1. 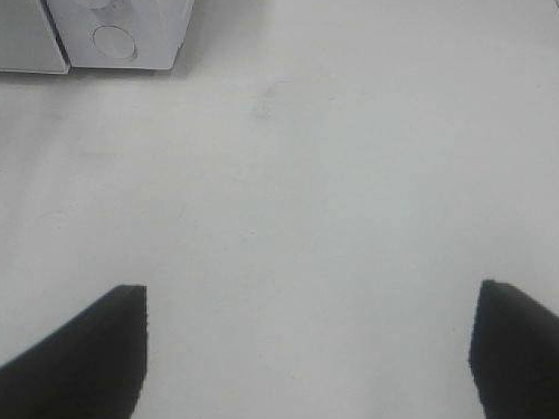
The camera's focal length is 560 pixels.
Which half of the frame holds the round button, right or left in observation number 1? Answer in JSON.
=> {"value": "left"}
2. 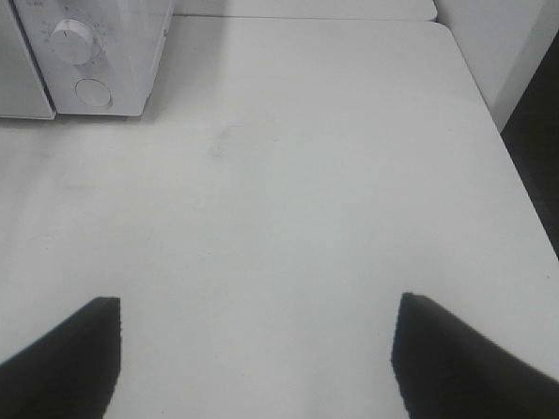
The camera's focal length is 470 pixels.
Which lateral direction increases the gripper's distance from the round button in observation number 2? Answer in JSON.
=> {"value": "right"}
